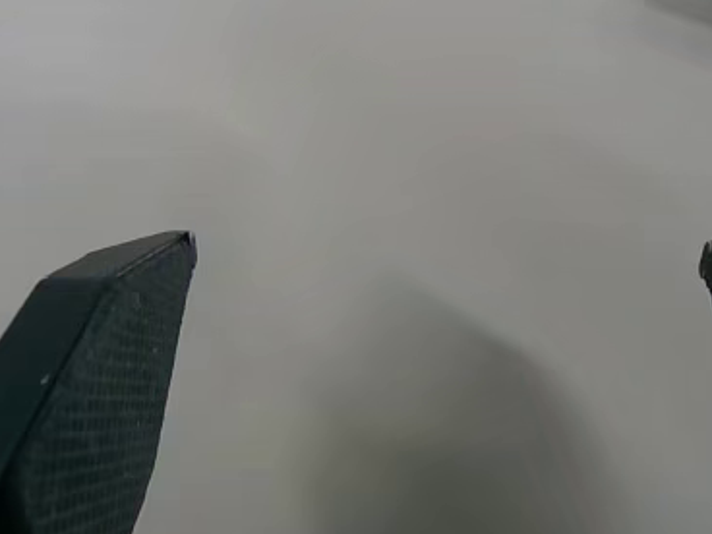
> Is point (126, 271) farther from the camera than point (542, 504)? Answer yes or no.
No.
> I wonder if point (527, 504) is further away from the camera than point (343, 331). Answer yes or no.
No.
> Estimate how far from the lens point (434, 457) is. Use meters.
0.115
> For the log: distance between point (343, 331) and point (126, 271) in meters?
0.057
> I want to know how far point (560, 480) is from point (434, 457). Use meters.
0.018
